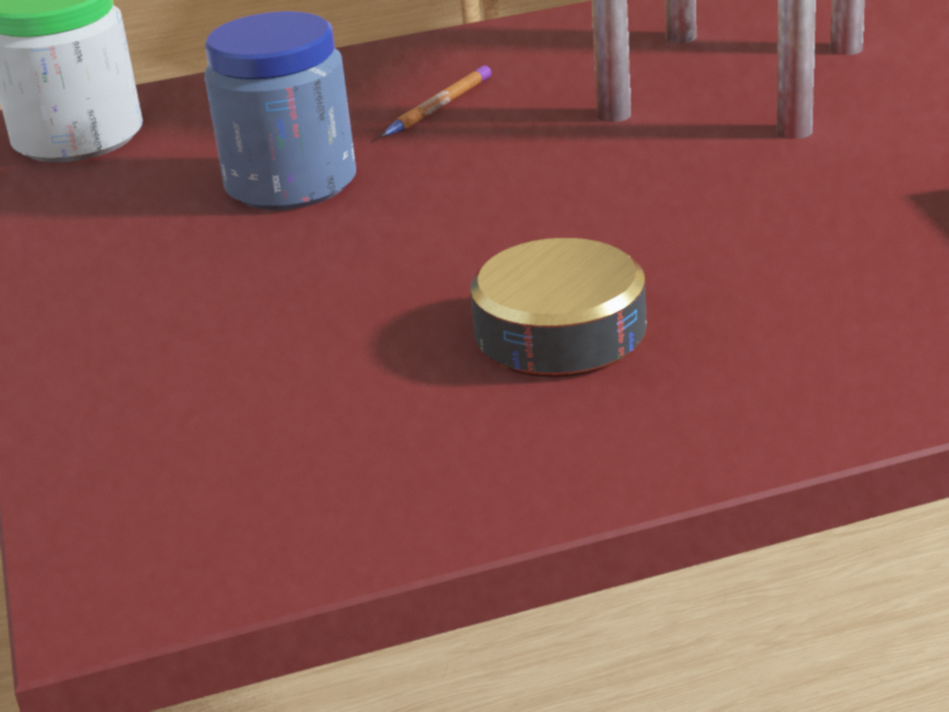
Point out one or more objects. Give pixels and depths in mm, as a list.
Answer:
- pen (438, 100): 1073 mm

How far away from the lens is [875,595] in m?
1.635

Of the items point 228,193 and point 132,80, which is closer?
point 228,193

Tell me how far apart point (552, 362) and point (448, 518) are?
114mm

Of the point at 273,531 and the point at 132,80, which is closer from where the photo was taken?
the point at 273,531

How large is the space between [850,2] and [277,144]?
0.406m

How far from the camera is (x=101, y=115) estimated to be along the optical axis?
1.041 metres

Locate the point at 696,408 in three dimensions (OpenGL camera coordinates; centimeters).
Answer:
(10.1, -2.4, -74.7)

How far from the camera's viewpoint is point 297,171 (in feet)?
3.108

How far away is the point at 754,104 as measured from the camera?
1.042 m

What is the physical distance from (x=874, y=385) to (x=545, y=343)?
15.3 centimetres

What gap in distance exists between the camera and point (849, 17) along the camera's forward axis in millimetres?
1087

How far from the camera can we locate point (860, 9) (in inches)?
42.79

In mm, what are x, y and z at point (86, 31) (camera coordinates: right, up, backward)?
(-242, 202, -1017)

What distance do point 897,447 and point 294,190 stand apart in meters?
0.402

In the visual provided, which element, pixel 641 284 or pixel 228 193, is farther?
pixel 228 193

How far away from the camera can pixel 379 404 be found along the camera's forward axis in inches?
30.41

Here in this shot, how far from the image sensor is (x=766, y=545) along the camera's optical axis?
2.303ft
